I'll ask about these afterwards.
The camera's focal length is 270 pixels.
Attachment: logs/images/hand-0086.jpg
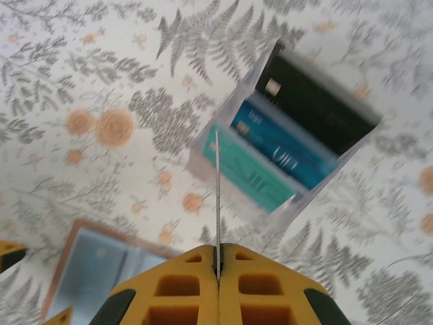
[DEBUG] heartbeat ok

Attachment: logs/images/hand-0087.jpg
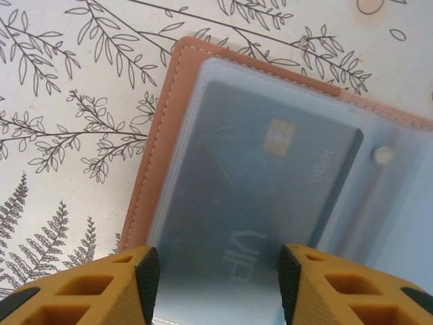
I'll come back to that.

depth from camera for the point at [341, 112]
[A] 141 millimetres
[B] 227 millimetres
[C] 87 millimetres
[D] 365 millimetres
[C] 87 millimetres
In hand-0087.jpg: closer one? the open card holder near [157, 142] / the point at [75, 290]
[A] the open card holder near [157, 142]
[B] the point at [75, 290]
[B] the point at [75, 290]
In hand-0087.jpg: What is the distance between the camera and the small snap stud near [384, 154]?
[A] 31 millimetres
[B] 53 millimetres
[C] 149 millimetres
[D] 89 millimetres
[D] 89 millimetres
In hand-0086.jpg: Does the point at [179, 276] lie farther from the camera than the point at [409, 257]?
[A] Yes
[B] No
[B] No
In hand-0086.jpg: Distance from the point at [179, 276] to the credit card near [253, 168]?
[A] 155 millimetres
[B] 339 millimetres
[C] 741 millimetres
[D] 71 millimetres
[A] 155 millimetres
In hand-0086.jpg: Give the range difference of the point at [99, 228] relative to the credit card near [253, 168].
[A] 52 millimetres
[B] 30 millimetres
[A] 52 millimetres
